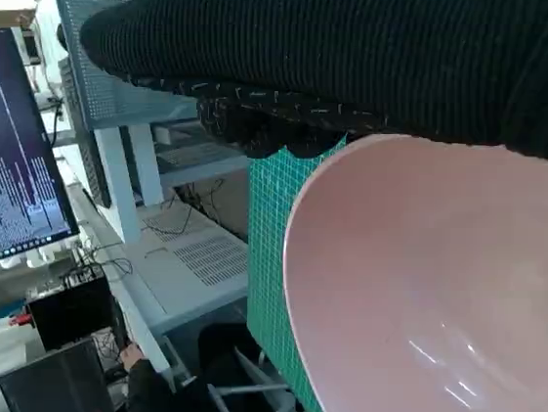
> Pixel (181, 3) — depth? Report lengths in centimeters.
7.0 centimeters
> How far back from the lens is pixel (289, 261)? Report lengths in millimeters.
169 millimeters
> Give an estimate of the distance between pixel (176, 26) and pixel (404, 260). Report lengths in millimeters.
141 millimeters
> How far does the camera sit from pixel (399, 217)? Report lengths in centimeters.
16.2 centimeters
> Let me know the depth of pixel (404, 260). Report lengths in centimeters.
17.5 centimeters
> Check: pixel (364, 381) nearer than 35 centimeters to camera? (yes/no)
yes
